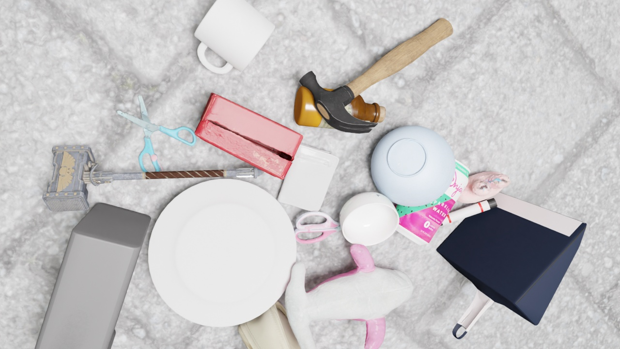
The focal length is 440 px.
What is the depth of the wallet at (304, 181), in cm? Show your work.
Endpoints: (319, 149), (296, 207)
Physical size ~ 11.2 cm
Size in the image = sqrt((319 - 296)**2 + (207 - 149)**2) = 62 px
Depth = focal length * physical size / size in the image = 440 * 11.2 / 62 = 79.5 cm
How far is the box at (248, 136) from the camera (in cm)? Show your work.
Endpoints: (202, 114), (294, 158)
Physical size ~ 16.4 cm
Size in the image = sqrt((294 - 202)**2 + (158 - 114)**2) = 102 px
Depth = focal length * physical size / size in the image = 440 * 16.4 / 102 = 70.7 cm
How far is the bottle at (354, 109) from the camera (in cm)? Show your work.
Endpoints: (294, 104), (384, 119)
Physical size ~ 15.8 cm
Size in the image = sqrt((384 - 294)**2 + (119 - 104)**2) = 91 px
Depth = focal length * physical size / size in the image = 440 * 15.8 / 91 = 76.4 cm
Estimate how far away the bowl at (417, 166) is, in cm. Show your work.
Endpoints: (370, 166), (455, 166)
Physical size ~ 14.8 cm
Size in the image = 455 - 370 = 85 px
Depth = focal length * physical size / size in the image = 440 * 14.8 / 85 = 76.6 cm
